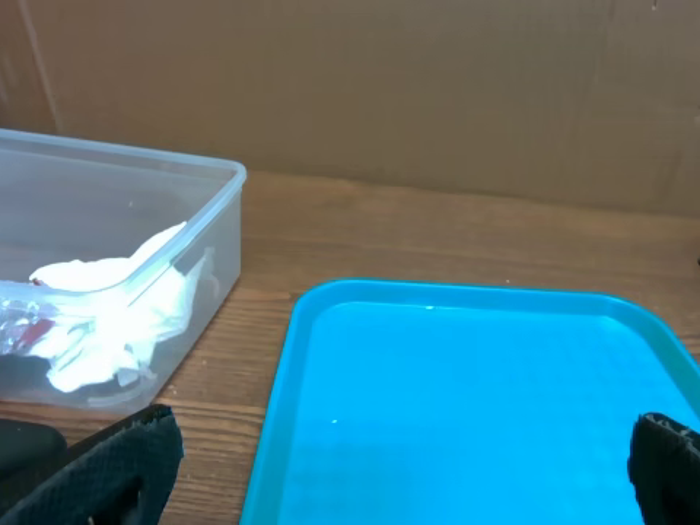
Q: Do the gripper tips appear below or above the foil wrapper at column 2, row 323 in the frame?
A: below
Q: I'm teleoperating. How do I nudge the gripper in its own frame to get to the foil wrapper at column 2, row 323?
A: left: 0.221 m, down: 0.069 m, forward: 0.144 m
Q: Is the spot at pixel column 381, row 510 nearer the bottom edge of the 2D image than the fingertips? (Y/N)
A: Y
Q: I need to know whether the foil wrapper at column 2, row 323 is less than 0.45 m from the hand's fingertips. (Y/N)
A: Y
